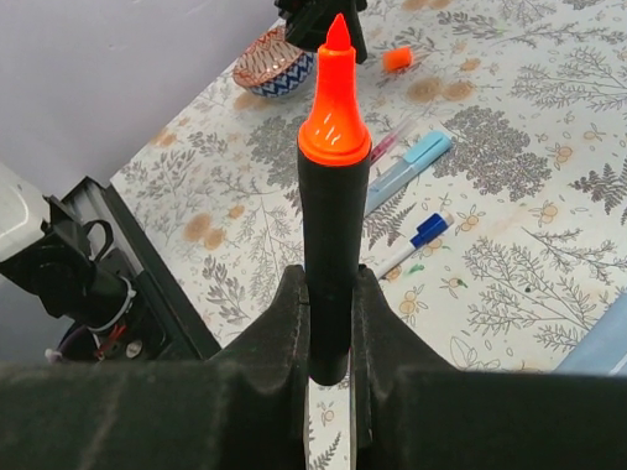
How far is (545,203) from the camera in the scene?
37.3 centimetres

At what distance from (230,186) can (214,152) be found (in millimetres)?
85

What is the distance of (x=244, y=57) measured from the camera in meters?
0.649

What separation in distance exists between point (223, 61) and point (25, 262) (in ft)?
1.602

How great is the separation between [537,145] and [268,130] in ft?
1.094

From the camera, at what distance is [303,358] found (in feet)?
0.269

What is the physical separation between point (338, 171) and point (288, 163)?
46.7cm

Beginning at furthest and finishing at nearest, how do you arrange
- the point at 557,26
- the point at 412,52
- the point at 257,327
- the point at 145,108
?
the point at 145,108 > the point at 412,52 > the point at 557,26 > the point at 257,327

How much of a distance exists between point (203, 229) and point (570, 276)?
393mm

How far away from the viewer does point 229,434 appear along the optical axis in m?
0.039

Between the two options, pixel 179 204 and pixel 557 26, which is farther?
pixel 179 204

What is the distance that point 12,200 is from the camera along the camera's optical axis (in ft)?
1.426

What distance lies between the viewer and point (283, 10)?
16.27 inches

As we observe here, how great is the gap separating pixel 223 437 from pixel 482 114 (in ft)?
1.542

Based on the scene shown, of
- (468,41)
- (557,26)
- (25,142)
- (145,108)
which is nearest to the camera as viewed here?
(557,26)

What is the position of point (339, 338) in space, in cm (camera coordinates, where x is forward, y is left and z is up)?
(13.0, -0.7, -2.7)

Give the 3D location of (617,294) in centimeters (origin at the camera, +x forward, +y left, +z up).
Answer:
(31.2, -20.2, -4.0)

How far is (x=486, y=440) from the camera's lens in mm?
31

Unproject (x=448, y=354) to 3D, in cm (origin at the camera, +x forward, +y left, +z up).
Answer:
(34.9, -9.7, -8.6)

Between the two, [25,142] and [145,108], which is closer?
[25,142]

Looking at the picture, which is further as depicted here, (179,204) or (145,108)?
(145,108)

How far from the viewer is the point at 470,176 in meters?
0.424

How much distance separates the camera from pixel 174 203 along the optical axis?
24.94 inches
